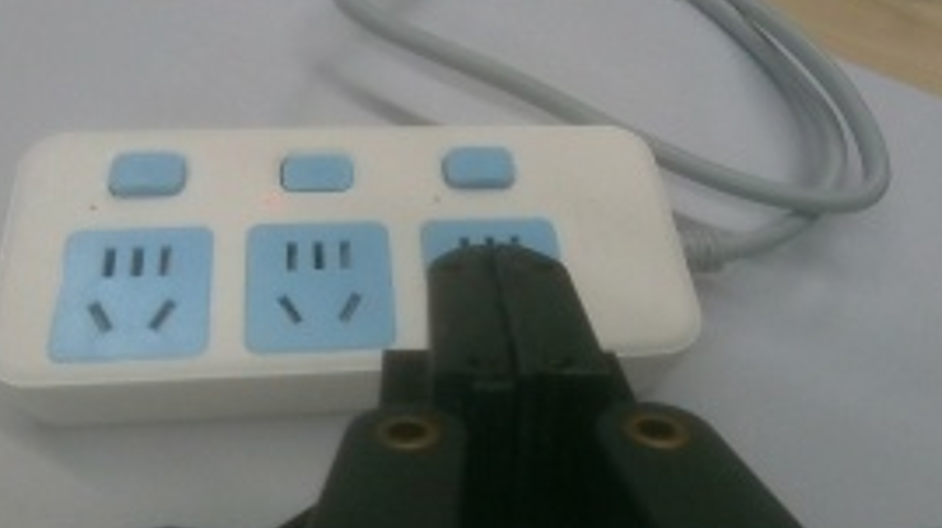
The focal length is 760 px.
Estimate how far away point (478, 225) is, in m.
0.192
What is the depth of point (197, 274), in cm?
17.7
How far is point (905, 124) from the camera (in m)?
0.268
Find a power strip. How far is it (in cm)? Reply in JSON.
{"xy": [208, 291], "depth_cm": 17.5}
